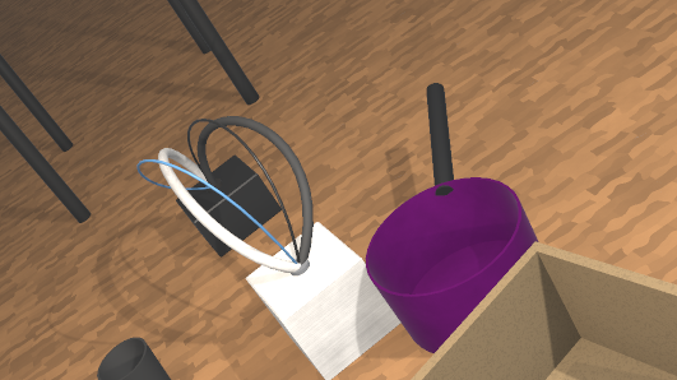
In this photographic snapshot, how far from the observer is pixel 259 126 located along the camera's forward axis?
1.032m

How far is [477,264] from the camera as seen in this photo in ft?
3.253

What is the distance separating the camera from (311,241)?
0.995 meters

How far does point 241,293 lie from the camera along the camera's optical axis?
1.174 meters

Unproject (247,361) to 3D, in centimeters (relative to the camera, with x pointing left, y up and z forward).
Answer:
(10.9, -20.7, 105.9)

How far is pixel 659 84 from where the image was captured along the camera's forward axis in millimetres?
1088

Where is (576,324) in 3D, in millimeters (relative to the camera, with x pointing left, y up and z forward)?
(-219, -124, 834)

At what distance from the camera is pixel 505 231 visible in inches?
38.90

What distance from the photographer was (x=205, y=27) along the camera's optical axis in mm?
1535

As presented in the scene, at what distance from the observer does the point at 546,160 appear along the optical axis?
1.082 meters
